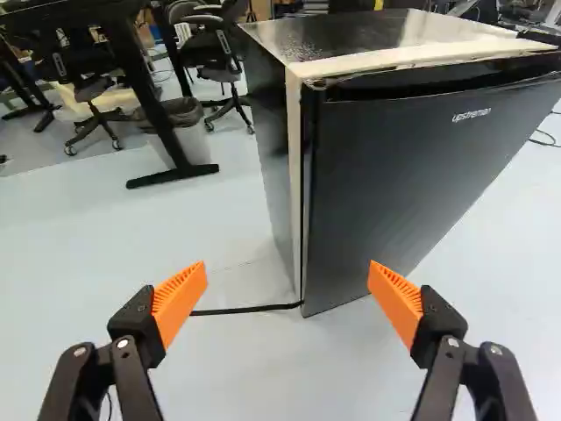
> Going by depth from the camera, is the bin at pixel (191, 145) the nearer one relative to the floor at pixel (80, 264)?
No
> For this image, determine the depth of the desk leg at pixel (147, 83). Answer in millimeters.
Approximately 885 mm
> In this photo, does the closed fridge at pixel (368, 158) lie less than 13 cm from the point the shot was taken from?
No
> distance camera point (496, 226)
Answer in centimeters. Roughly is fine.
Approximately 102 cm
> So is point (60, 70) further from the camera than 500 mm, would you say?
Yes
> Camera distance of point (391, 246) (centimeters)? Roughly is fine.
Approximately 55 cm
